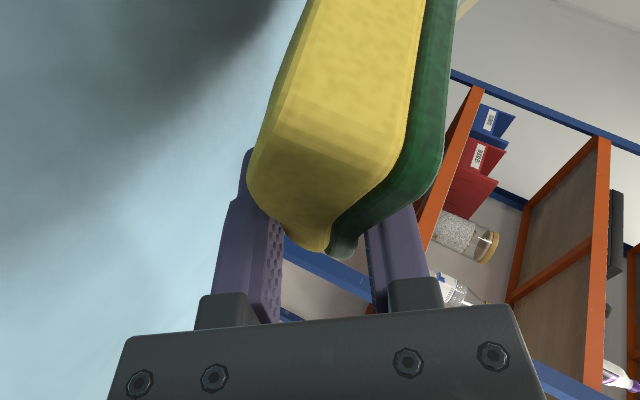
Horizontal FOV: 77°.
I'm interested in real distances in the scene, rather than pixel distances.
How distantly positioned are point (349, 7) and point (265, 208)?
0.153 ft

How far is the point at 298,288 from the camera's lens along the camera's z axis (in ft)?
4.39

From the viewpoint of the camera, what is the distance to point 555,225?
1.37 m

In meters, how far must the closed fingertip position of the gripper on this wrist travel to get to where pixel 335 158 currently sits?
0.06

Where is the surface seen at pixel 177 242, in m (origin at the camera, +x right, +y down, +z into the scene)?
(-0.059, 0.018, 0.168)

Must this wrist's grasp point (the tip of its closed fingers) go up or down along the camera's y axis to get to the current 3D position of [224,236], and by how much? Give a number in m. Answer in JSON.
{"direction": "down", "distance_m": 0.023}

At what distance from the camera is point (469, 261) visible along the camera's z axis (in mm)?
1492

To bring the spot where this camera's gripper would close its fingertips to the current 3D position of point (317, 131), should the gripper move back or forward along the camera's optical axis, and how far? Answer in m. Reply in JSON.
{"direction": "back", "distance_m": 0.063}

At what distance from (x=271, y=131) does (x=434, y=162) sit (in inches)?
1.16

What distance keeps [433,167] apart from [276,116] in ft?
0.10

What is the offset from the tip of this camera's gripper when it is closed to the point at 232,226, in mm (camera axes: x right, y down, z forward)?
(-22, 20, -28)

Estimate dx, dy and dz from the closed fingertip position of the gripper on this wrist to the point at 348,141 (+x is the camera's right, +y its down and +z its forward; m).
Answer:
(0.005, 0.004, -0.061)

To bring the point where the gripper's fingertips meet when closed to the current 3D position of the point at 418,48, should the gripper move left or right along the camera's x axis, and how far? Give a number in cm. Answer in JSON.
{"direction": "right", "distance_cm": 2.1}

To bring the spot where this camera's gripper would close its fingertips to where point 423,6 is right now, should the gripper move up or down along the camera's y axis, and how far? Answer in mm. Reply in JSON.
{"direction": "up", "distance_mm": 29}

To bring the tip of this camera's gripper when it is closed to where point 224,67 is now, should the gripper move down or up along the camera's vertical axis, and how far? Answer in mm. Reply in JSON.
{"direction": "up", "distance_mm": 33}

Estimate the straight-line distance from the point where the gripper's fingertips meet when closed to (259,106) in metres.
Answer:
0.07

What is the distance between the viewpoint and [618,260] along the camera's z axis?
1.15 m

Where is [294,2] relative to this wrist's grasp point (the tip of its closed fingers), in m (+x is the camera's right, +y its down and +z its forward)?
(-0.010, -0.070, 0.040)

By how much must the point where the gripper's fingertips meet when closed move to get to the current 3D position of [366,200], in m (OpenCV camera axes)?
(0.010, 0.014, -0.049)

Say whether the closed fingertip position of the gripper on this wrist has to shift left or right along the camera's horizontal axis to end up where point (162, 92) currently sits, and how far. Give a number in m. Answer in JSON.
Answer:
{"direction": "left", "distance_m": 0.045}
